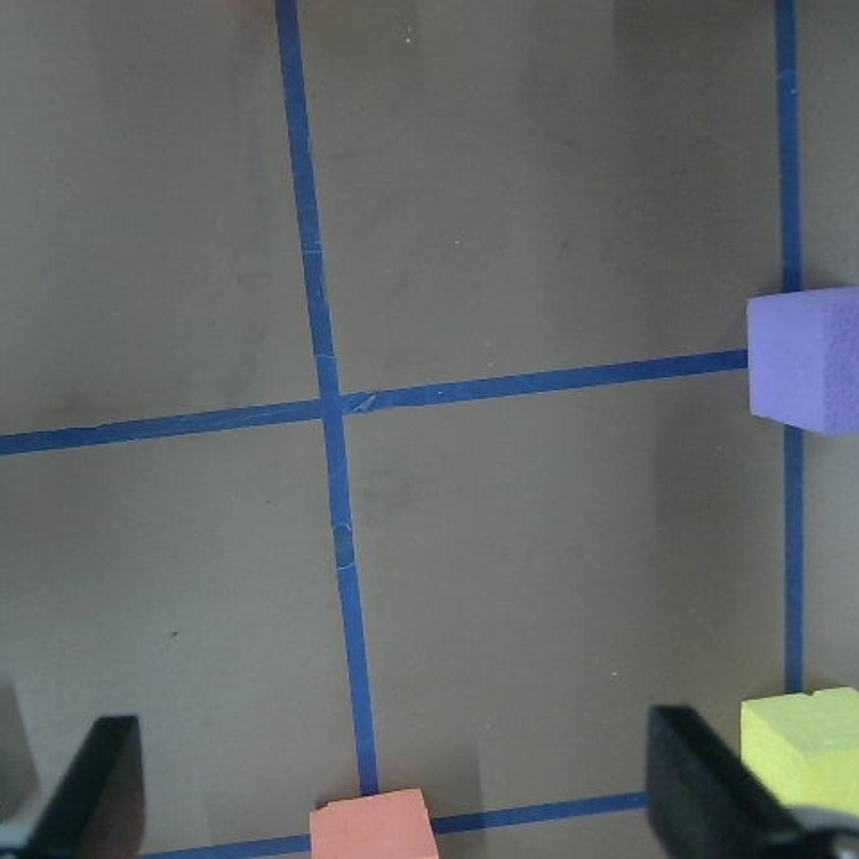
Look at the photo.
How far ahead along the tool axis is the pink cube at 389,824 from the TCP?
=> 250 millimetres
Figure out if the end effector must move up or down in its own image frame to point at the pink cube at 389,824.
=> down
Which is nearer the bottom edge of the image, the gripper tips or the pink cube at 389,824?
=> the pink cube at 389,824
